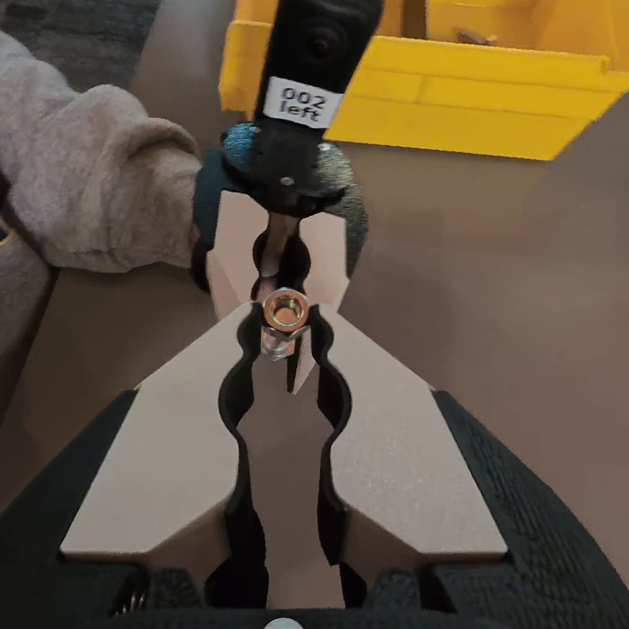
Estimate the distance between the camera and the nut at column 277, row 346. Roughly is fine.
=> 165 millimeters
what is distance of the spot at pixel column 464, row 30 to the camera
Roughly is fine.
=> 459 millimeters
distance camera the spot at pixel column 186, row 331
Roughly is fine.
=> 317 millimeters
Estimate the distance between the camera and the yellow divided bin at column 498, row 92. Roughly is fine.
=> 332 millimeters
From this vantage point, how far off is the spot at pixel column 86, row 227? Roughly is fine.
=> 291 millimeters
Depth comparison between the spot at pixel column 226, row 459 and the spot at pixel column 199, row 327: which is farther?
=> the spot at pixel column 199, row 327
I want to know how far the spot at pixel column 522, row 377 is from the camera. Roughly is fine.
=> 326 millimeters
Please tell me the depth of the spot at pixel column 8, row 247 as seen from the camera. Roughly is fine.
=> 286 millimeters
